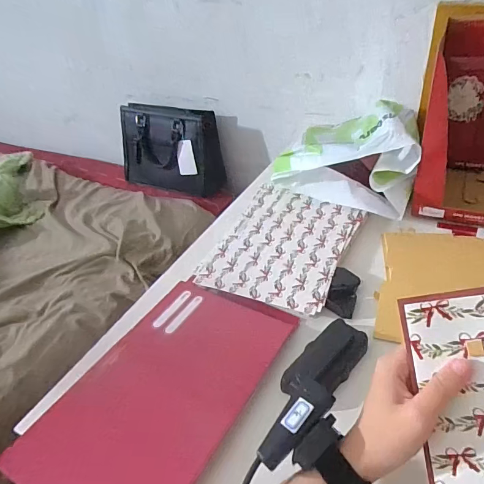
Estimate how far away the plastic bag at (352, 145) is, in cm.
64.3
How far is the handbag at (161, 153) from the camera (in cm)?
98.2
